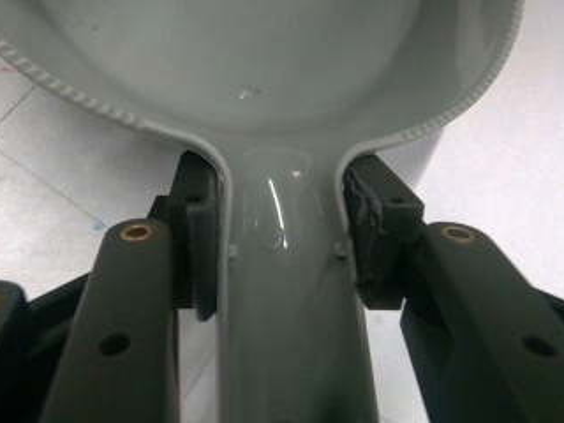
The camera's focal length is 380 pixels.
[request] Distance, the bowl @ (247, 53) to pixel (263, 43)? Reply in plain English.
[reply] Approximately 7 mm.
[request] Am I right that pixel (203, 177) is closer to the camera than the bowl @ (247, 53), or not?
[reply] Yes.
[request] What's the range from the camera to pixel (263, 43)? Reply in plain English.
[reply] The depth is 128 mm.
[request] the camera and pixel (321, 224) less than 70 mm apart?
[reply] No.
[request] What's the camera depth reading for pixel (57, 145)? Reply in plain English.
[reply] Estimated at 112 mm.
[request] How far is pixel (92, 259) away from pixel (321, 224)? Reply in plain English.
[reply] Just about 69 mm.
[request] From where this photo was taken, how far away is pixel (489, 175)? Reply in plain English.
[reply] Approximately 153 mm.
